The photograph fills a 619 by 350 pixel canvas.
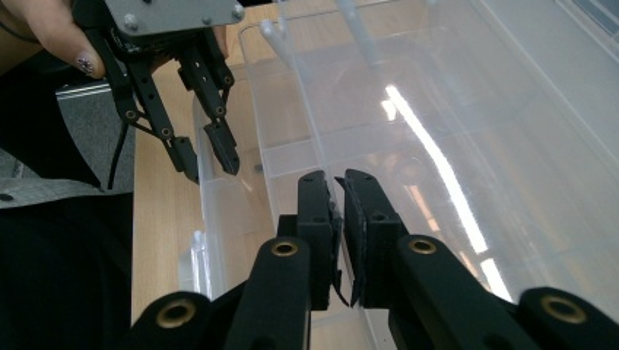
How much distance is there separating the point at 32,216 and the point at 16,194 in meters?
0.029

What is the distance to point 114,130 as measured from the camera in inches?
45.58

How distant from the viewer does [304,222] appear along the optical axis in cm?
7.7

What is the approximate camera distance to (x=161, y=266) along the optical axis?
10.94 inches

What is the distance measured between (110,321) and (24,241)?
0.307ft

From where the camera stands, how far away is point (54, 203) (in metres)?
0.322

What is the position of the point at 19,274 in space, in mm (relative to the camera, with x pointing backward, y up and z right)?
(-232, -73, -212)

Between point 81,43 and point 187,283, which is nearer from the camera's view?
point 81,43

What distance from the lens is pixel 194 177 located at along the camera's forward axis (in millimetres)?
219

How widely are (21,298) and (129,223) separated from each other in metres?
0.131

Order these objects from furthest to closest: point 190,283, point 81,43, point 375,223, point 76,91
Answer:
point 76,91
point 190,283
point 81,43
point 375,223

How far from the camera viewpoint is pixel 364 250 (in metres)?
0.078

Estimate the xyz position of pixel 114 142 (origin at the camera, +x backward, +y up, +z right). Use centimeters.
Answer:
(-112.9, 11.8, -69.5)

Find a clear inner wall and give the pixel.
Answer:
[292,94]

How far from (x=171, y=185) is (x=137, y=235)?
56mm

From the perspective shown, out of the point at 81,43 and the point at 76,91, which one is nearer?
the point at 81,43

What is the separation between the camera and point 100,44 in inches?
6.95

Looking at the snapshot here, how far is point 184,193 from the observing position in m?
0.314
